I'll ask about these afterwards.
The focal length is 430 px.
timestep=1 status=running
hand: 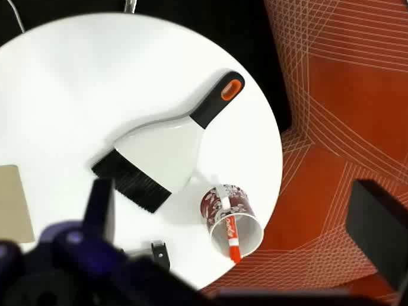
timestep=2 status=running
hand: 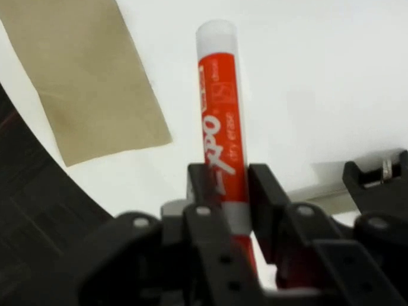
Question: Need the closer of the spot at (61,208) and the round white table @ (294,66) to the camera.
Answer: The round white table @ (294,66).

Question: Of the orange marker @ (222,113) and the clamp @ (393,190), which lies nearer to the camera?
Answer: The orange marker.

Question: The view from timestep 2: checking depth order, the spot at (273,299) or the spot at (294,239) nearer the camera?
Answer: The spot at (273,299).

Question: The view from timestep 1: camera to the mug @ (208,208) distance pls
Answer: 29.7 in.

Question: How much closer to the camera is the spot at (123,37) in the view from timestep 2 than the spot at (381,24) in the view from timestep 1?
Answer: 28.5 in.

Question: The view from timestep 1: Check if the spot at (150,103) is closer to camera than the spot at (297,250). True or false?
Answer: True.

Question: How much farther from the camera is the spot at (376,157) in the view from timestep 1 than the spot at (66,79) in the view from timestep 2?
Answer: 34.4 in.

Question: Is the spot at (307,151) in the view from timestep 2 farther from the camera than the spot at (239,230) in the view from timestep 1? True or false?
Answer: False.

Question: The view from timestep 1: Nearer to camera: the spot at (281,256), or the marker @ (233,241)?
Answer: The marker @ (233,241).

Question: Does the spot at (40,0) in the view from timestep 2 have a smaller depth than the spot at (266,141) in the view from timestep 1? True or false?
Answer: True.

